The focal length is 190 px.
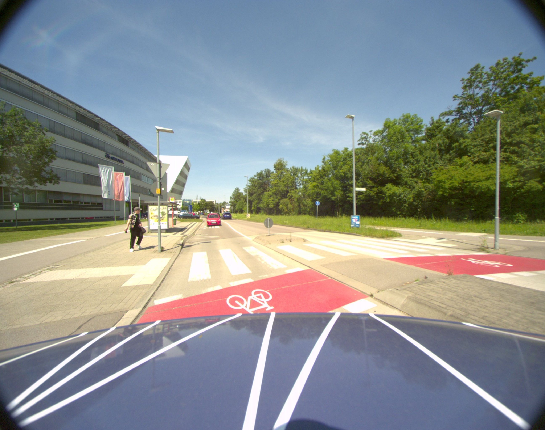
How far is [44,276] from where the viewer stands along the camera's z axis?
201 inches

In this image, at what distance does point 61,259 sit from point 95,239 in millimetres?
5966

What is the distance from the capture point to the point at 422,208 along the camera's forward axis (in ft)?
61.7

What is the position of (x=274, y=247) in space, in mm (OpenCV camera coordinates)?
(52, 1400, 8983)

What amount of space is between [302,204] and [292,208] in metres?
6.35

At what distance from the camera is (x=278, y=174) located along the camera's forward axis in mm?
54202

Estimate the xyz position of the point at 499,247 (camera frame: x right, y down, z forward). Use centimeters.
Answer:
(970, 131, 822)

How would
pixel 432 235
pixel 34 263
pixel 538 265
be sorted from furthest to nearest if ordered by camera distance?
pixel 432 235
pixel 34 263
pixel 538 265

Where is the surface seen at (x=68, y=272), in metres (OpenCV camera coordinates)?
(-5.76, 1.57, 5.38)

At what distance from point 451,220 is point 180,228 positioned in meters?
25.5

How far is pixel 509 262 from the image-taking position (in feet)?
20.1

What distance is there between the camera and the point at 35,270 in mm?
5652

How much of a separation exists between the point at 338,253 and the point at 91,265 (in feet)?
27.8

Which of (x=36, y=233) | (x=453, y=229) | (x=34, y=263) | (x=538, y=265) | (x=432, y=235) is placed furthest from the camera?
(x=36, y=233)

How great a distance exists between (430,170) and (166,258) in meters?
23.9

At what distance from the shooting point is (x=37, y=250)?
8.30 metres

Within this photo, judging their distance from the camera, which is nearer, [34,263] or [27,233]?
[34,263]

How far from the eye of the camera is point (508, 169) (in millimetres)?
13895

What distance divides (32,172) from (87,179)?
2012 cm

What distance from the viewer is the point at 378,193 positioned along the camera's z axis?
22275 millimetres

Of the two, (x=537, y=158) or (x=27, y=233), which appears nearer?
(x=537, y=158)

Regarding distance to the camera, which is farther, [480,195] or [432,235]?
[480,195]

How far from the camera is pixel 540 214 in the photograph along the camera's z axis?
13.0 metres
